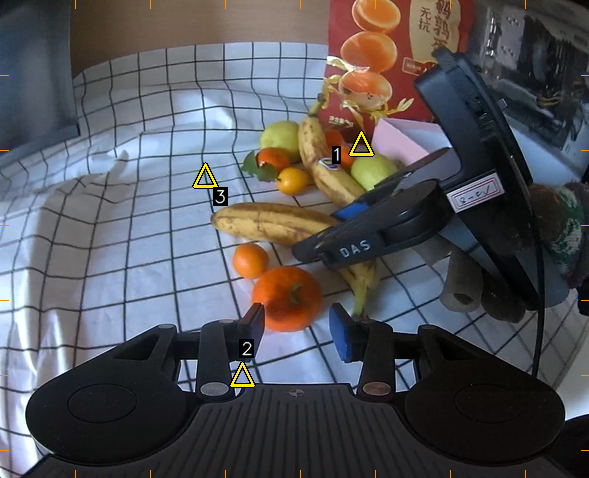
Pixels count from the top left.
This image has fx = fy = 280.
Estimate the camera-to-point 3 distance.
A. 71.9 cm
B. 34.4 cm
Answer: B
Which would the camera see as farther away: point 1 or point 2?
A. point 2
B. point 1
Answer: B
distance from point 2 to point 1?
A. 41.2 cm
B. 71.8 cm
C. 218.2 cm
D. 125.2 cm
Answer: A
